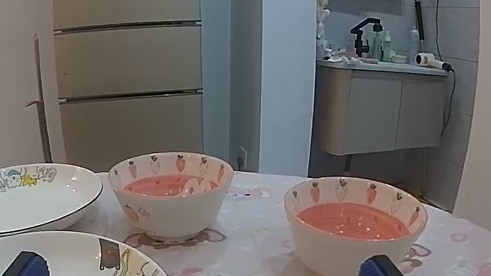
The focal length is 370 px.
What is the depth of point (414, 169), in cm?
208.5
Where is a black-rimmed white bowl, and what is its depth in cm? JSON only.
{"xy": [34, 197], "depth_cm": 43.3}
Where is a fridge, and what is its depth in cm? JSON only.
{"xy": [127, 40], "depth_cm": 120.8}
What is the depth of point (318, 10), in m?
1.41
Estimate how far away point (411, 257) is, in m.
0.29
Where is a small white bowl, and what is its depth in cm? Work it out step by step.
Location: (160, 210)
Endpoints: (117, 197), (224, 197)
Span in pixels = 224 - 117 = 107 px
Physical span: about 9.5 cm
Distance from the camera = focal length * physical span / span in pixels = 370 * 9.5 / 107 = 32.9 cm
